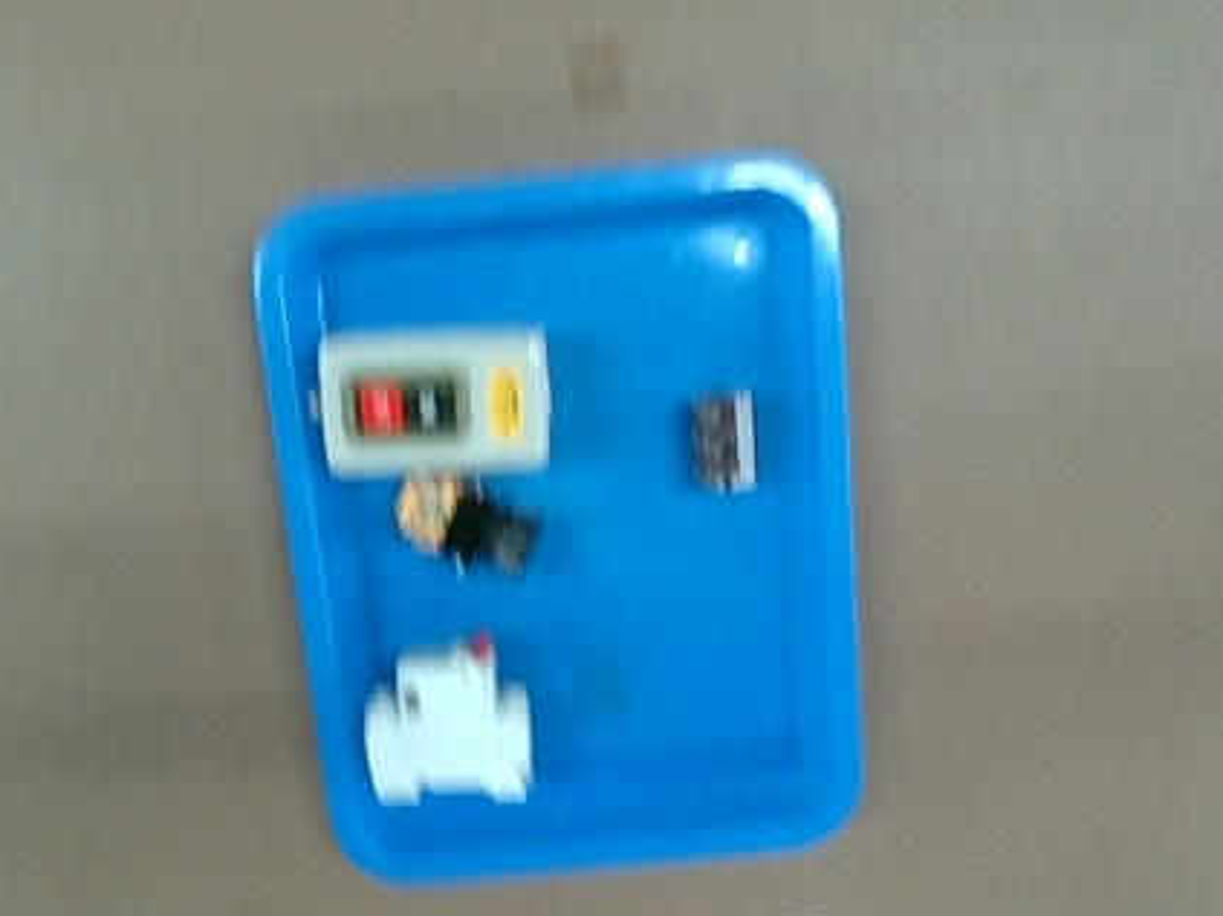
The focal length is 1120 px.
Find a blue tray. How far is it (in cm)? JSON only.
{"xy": [677, 637], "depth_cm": 56.2}
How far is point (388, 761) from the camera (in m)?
0.538
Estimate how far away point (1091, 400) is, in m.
0.537
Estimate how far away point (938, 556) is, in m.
0.554
